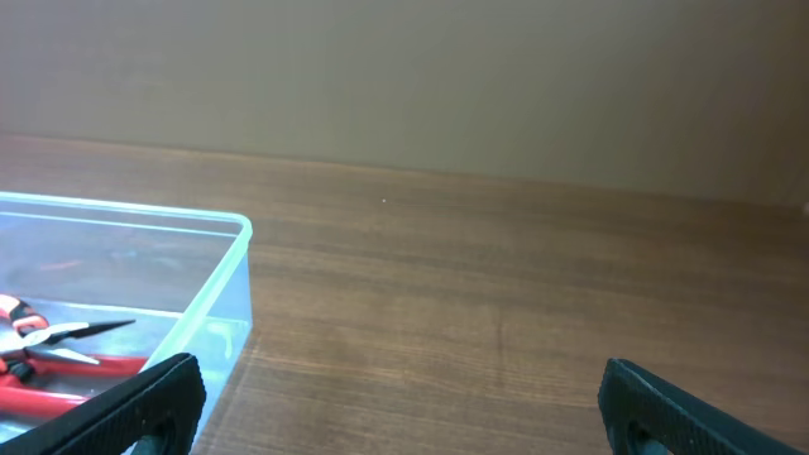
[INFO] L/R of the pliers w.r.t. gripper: Left.
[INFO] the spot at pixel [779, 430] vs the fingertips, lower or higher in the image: Lower.
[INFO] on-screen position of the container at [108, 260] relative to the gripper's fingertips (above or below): Above.
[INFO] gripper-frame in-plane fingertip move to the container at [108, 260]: 233 millimetres to the left / 87 millimetres down.
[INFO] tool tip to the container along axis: 207 millimetres.
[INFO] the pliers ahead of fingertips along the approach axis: 138 millimetres.
